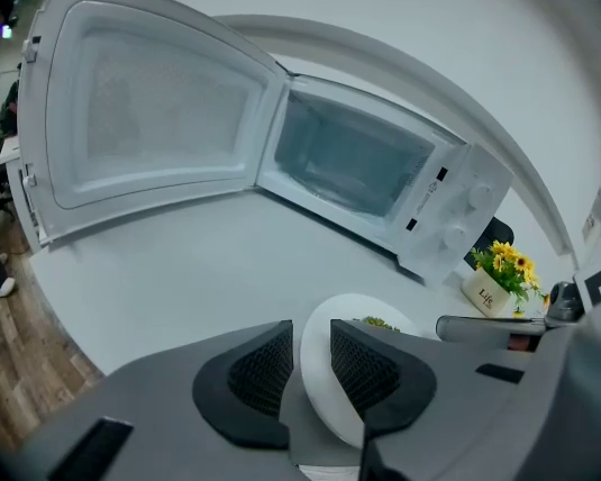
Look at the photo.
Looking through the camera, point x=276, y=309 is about 16.1 centimetres away.
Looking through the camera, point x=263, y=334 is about 9.2 centimetres away.
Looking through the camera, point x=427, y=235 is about 23.9 centimetres away.
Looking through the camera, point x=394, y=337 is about 7.7 centimetres away.
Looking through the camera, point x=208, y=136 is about 21.6 centimetres away.
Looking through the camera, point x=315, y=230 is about 31.6 centimetres away.
